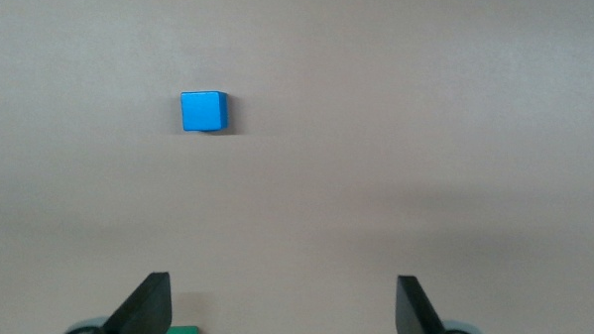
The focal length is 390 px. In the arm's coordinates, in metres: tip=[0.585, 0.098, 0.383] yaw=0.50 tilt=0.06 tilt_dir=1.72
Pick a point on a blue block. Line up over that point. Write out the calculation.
Blue block: pixel (203, 106)
Spot straight below the gripper: (297, 170)
Gap right in the picture ≈ -0.117 m
Gap up in the picture ≈ 0.090 m
Picture right, in the arm's axes = (cos(yaw), sin(yaw)) = (cos(0.50), sin(0.50)) = (0.878, 0.479)
Picture up, in the arm's axes = (-sin(yaw), cos(yaw)) = (-0.479, 0.878)
Move = gap right × picture right + gap up × picture up = -0.117 × (0.878, 0.479) + 0.090 × (-0.479, 0.878) = (-0.146, 0.023) m
Target = tip + move = (0.585, 0.098) + (-0.146, 0.023) = (0.439, 0.121) m
Distance to move = √((-0.146)² + 0.023²) = 0.148 m
Lined up before the move (within 0.02 m)? 0.148 ≥ 0.02, so no
